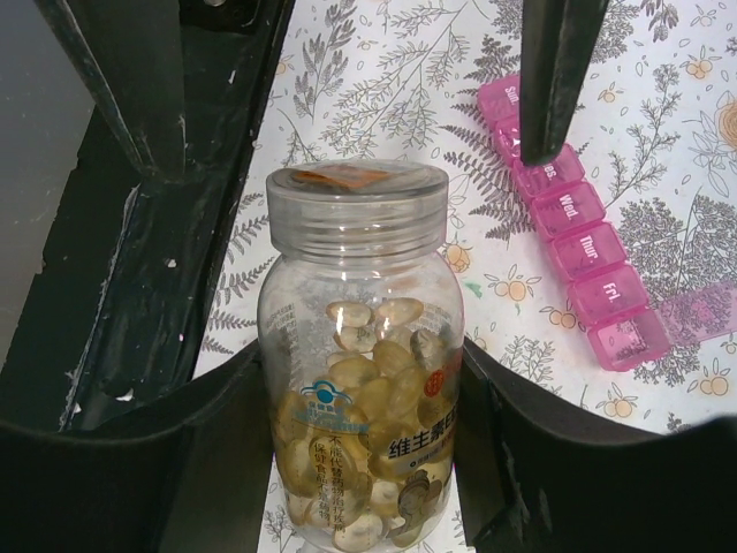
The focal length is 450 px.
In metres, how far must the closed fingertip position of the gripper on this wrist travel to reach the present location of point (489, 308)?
0.162

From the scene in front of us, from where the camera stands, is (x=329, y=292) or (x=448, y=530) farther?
(x=448, y=530)

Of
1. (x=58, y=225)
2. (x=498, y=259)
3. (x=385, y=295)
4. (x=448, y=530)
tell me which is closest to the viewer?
(x=385, y=295)

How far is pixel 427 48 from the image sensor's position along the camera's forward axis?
33.3 centimetres

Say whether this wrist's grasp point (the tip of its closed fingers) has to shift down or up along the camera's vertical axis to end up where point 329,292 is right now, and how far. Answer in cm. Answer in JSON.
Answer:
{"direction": "up", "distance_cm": 1.7}

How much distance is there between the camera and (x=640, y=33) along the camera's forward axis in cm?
32.4

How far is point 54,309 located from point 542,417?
0.339 metres

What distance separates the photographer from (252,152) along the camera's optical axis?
0.328m

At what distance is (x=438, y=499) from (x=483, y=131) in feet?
0.866

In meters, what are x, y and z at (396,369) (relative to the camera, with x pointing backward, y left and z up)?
(-0.095, -0.006, -0.018)

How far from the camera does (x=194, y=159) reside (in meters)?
0.329

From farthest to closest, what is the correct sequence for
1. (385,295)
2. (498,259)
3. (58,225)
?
(58,225), (498,259), (385,295)

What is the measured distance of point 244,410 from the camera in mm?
99

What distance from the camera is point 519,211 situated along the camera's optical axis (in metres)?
0.302

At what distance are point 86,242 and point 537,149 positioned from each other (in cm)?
32.6

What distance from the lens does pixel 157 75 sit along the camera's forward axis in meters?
0.102

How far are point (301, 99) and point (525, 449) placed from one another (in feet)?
1.030

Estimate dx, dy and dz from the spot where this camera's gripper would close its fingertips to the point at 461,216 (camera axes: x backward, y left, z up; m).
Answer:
(-0.155, -0.063, 0.063)

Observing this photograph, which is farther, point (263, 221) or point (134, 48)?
point (263, 221)

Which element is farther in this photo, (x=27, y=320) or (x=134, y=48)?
(x=27, y=320)

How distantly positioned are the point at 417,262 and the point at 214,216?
0.258m

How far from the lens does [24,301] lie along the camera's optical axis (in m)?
0.313

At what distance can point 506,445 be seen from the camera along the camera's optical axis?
80mm

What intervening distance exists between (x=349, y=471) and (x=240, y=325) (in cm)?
21.3

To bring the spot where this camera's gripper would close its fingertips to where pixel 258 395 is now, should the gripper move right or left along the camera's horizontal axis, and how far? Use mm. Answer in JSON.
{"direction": "left", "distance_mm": 25}

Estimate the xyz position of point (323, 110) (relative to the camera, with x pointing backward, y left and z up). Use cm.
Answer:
(-32.8, 3.3, 12.4)

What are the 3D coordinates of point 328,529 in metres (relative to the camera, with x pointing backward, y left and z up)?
(-0.110, 0.010, -0.061)
